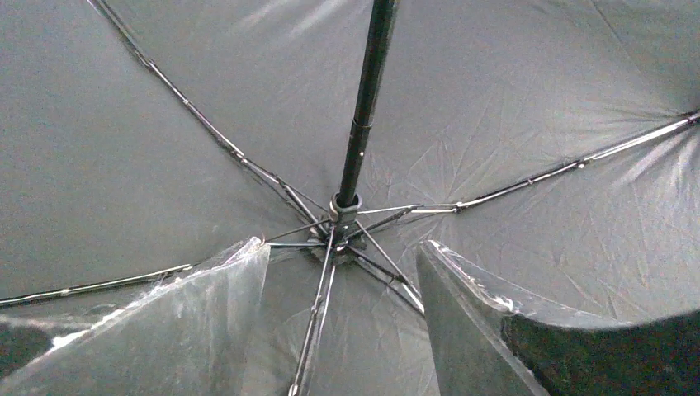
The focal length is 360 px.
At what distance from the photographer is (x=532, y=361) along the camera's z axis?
0.201ft

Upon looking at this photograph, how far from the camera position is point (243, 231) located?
31.6 cm

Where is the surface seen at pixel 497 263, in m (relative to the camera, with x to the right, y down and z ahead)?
(0.131, 0.059, 0.310)

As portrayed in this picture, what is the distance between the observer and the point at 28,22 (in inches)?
12.37

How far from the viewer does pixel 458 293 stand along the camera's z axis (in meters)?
0.099

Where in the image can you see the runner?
(345, 206)

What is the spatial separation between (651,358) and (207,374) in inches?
3.55

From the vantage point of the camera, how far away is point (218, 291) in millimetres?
97

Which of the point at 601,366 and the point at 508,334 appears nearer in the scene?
the point at 601,366

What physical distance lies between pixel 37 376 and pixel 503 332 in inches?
2.99

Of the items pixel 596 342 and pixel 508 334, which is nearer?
pixel 596 342

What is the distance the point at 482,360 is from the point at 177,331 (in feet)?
0.223

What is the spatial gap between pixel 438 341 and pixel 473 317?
0.037 meters

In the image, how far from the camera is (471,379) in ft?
0.293

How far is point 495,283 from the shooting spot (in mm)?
95

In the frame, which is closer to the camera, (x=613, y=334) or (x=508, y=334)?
(x=613, y=334)

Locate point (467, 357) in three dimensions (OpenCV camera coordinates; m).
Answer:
(0.031, 0.042, 0.092)

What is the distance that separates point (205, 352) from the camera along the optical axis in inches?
3.51
